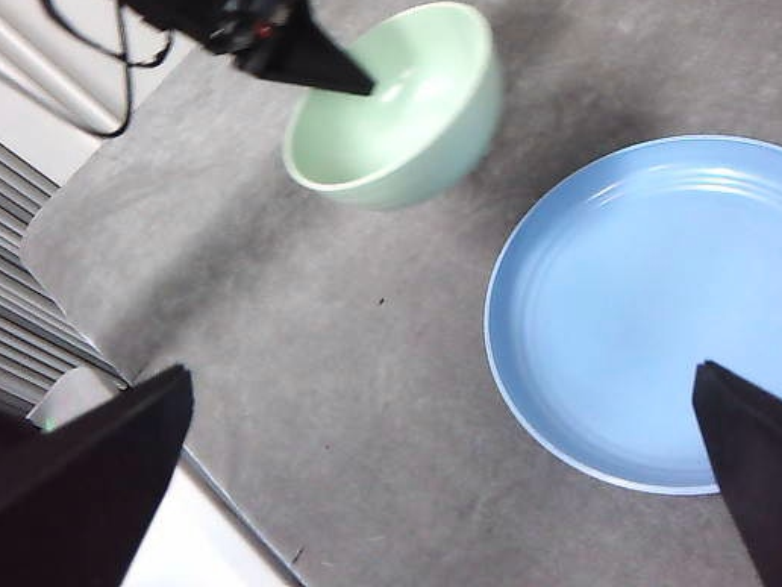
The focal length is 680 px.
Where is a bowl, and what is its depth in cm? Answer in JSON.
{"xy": [393, 109], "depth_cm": 44.8}
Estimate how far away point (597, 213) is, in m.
0.411
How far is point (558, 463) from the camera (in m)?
0.349
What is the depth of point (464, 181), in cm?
48.7
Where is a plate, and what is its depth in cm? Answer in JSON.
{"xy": [697, 305], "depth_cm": 35.5}
